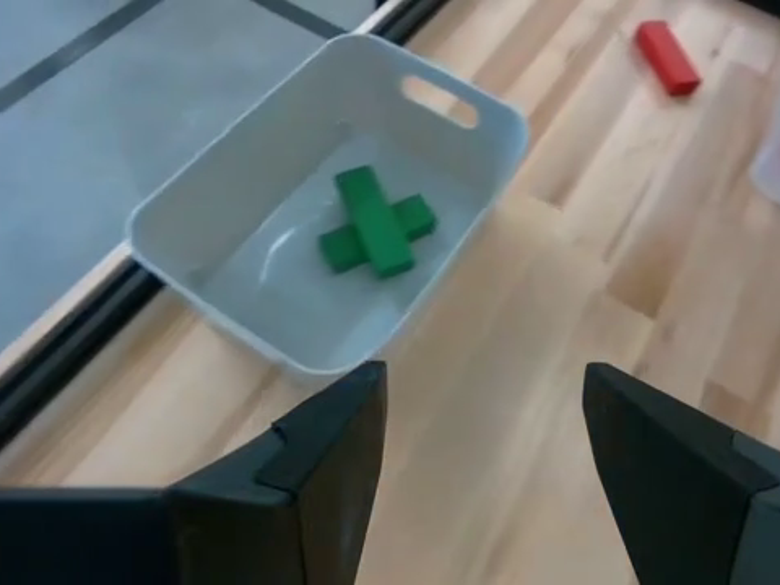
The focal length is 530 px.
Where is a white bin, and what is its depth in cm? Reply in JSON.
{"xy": [225, 229], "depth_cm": 31.9}
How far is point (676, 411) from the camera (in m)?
0.08
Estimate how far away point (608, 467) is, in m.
0.10
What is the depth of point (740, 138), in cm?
42.7
